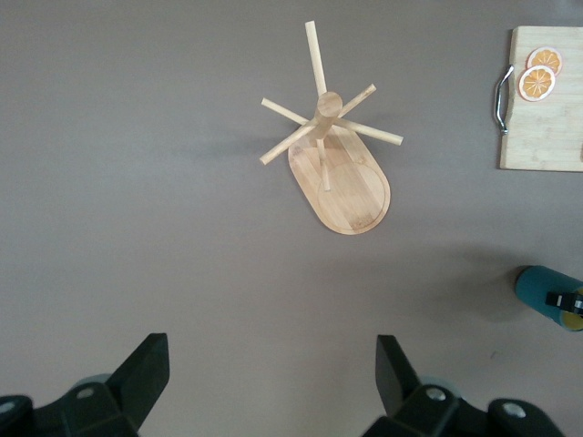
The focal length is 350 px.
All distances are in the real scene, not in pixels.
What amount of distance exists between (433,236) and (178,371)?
54.2 cm

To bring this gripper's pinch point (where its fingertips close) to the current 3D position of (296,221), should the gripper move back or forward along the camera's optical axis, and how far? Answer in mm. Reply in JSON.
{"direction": "forward", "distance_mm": 476}

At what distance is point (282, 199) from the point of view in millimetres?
636

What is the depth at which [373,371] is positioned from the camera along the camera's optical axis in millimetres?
671

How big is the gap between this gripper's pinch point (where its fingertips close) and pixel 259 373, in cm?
55.9

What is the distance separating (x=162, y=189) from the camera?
63.4cm

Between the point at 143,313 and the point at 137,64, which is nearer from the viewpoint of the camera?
the point at 137,64

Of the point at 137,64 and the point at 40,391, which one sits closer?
the point at 137,64

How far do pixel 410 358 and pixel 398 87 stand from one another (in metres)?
0.50

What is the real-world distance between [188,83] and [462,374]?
74.0 centimetres

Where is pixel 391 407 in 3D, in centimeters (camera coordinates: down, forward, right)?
(6.7, 12.8, 3.5)

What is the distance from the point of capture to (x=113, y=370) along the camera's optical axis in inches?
26.45

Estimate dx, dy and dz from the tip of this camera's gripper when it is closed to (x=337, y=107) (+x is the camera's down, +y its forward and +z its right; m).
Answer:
(-0.175, 0.182, 0.053)

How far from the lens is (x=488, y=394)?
675 millimetres

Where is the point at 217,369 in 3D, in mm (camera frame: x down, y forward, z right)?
(281, 672, -147)

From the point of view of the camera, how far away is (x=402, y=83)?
61.4cm

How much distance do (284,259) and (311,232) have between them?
0.225ft

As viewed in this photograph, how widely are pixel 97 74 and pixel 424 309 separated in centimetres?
72.6

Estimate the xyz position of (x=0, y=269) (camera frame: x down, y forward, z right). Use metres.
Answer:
(0.088, 0.650, -0.545)

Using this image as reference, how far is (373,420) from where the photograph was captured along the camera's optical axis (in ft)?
2.24

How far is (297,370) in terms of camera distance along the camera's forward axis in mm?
671

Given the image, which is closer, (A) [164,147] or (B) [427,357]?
(A) [164,147]

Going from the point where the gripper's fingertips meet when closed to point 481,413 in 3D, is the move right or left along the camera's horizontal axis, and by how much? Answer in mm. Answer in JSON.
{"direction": "right", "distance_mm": 67}

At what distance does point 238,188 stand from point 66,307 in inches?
15.53

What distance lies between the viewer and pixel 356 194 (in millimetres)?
626
